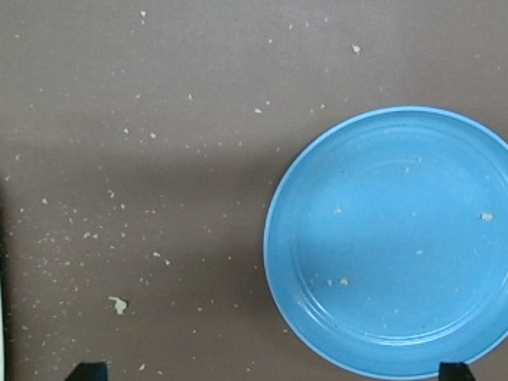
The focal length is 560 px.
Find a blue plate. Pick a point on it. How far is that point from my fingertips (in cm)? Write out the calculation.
Where the fingertips would meet: pixel (275, 373), depth ≈ 16.4 cm
Blue plate: pixel (407, 238), depth ≈ 40.9 cm
Forward = object depth − fingertip depth = 40.9 − 16.4 = 24.5 cm
Right of the fingertips ≈ 8.1 cm
Down from the fingertips ≈ -0.6 cm
Distance = √(forward² + right² + down²) = √(24.5² + 8.1² + (-0.6)²) = 25.8 cm
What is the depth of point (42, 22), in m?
0.38
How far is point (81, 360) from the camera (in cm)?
41.9
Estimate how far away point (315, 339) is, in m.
0.40
